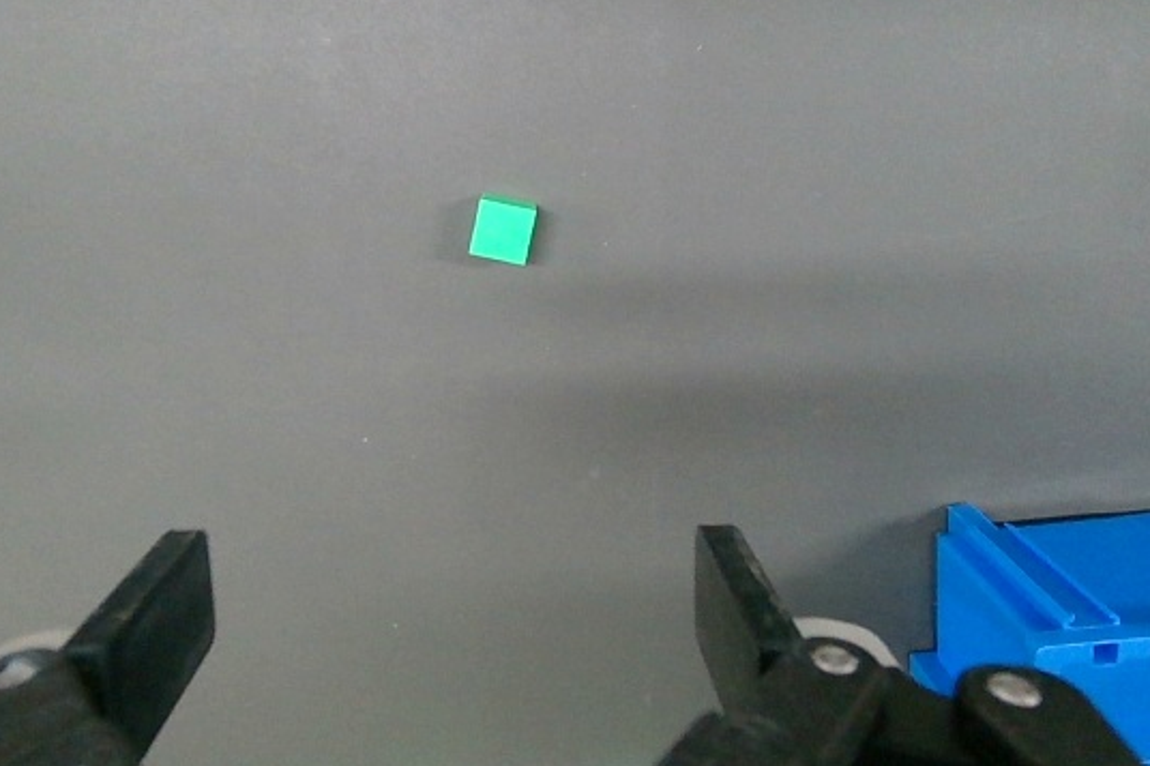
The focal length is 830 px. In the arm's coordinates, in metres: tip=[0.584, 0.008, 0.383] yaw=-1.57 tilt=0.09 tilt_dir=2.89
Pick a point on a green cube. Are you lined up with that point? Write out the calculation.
Green cube: at (505, 226)
Where the gripper would land: (505, 262)
Error right in the image ≈ 0.001 m
Error up in the image ≈ 0.026 m
Image right, in the arm's axes = (cos(yaw), sin(yaw)) = (cos(-1.57), sin(-1.57)) = (0.001, -1.000)
Image up, in the arm's axes = (-sin(yaw), cos(yaw)) = (1.000, 0.001)
Move = error right × image right + error up × image up = 0.001 × (0.001, -1.000) + 0.026 × (1.000, 0.001) = (0.026, -0.001) m
Target = tip + move = (0.584, 0.008) + (0.026, -0.001) = (0.610, 0.007) m
Length of the move = √(0.026² + (-0.001)²) = 0.026 m
Lined up (within 0.02 m)? 0.026 ≥ 0.02, so no
